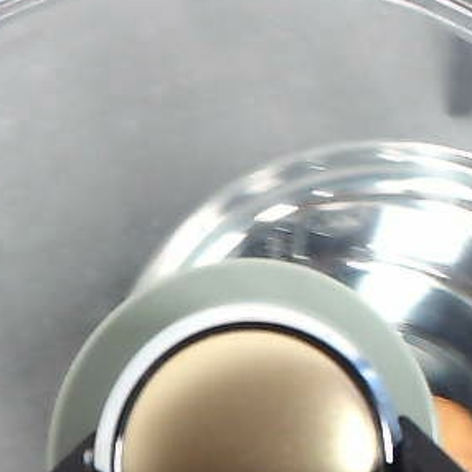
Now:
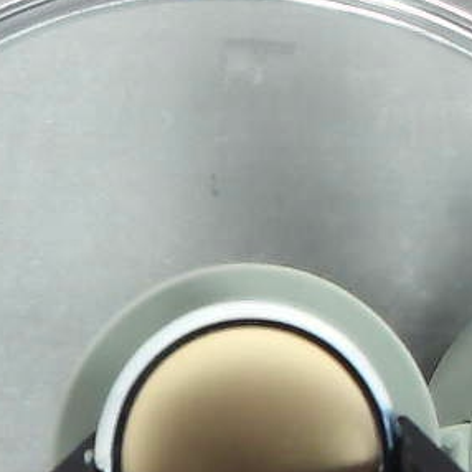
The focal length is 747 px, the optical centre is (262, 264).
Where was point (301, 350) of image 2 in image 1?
moved
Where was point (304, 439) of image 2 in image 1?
moved
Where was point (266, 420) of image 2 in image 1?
moved
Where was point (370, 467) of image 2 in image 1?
moved
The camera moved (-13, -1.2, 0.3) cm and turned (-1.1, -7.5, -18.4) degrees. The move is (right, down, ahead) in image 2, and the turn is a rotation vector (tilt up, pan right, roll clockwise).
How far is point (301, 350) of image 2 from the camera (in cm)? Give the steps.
Match in image 1: it moved, so can't triangulate
Estimated depth ~ 11.2 cm
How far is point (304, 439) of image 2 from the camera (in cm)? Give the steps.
Match in image 1: it moved, so can't triangulate
Estimated depth ~ 10.9 cm
